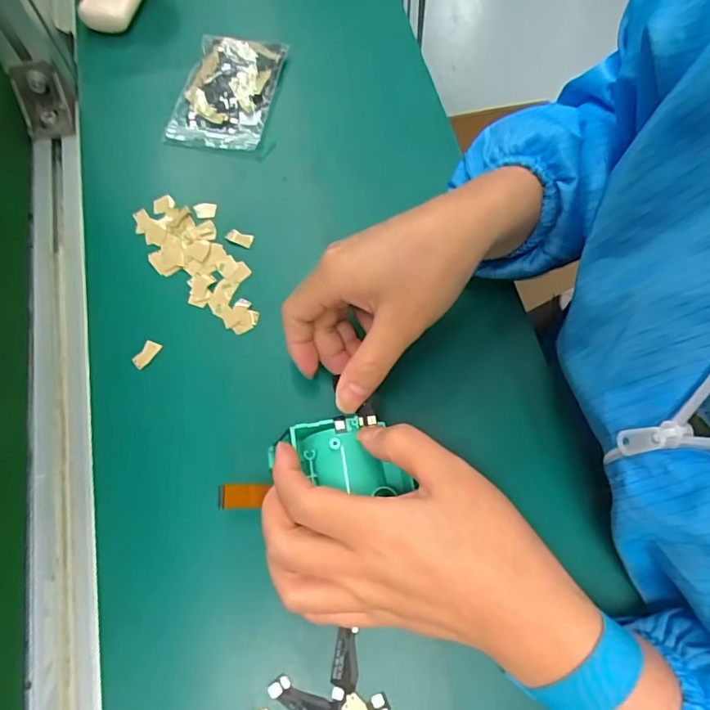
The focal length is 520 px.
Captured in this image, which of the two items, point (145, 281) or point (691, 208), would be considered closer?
point (691, 208)

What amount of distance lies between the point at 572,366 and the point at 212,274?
247mm

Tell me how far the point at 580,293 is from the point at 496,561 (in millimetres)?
147

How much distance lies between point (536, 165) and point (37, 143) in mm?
385

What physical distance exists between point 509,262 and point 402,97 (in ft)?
0.687

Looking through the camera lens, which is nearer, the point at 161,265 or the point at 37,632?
the point at 37,632

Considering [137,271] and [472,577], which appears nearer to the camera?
[472,577]

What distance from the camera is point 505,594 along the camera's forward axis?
224 millimetres

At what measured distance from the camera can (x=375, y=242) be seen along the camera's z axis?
0.277 meters

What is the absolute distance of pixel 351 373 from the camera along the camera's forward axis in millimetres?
283

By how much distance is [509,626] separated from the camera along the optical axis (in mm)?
225

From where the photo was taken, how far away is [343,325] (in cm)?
33.7

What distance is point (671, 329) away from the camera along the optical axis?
224 mm

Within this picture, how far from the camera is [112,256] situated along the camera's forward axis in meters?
0.381

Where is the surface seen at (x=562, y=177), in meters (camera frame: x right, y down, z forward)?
(0.120, -0.102, 0.300)

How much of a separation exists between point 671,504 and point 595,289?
0.113 metres

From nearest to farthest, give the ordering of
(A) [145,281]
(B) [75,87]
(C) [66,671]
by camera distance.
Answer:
(C) [66,671]
(A) [145,281]
(B) [75,87]

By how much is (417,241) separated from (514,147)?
10.4cm

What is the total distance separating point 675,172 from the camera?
234mm

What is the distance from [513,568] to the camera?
0.227 metres

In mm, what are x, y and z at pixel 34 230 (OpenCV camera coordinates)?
(-239, -93, 389)

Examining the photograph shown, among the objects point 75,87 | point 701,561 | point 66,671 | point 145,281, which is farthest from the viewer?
point 75,87

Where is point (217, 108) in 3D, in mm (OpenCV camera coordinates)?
(-112, -200, 421)
